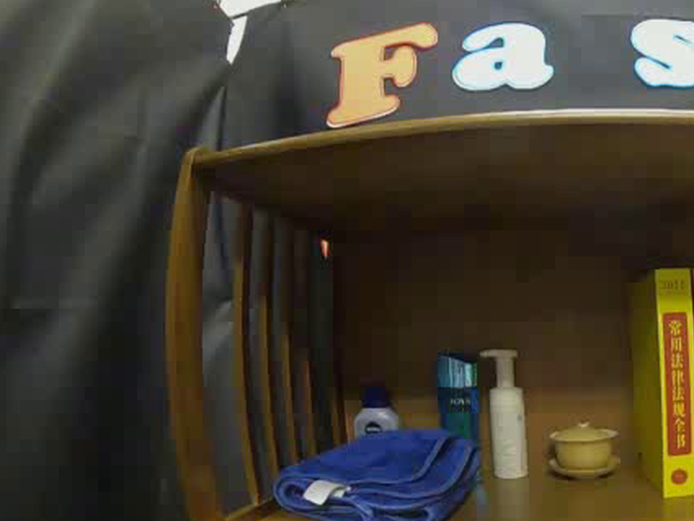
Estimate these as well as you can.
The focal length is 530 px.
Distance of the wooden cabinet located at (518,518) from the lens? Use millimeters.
447 mm.
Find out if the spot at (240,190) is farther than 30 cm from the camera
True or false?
True.
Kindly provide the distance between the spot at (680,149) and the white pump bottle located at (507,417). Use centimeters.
42.8 cm.
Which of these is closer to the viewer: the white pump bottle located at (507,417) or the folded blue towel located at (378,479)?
The folded blue towel.
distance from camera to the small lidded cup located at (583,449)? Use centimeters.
54.9 cm.
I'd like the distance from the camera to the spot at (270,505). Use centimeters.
53.4 cm.
